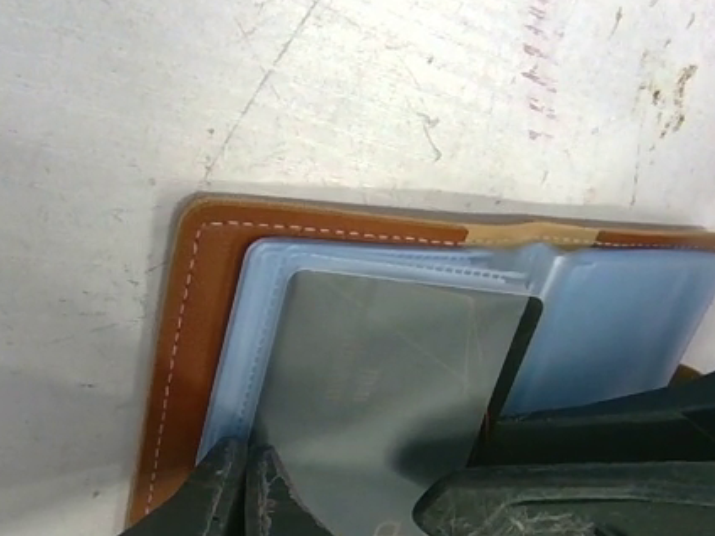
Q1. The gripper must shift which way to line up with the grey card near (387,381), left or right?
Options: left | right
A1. right

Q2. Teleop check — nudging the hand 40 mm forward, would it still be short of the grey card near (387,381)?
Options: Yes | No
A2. No

